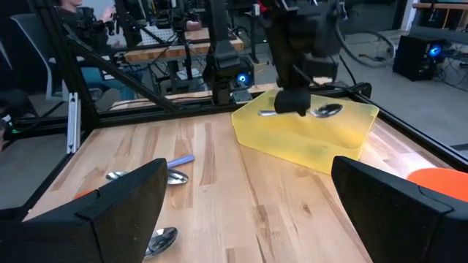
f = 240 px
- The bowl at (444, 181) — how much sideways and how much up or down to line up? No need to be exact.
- right 0.29 m and down 0.13 m
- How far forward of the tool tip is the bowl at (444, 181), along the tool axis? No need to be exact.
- approx. 0.19 m
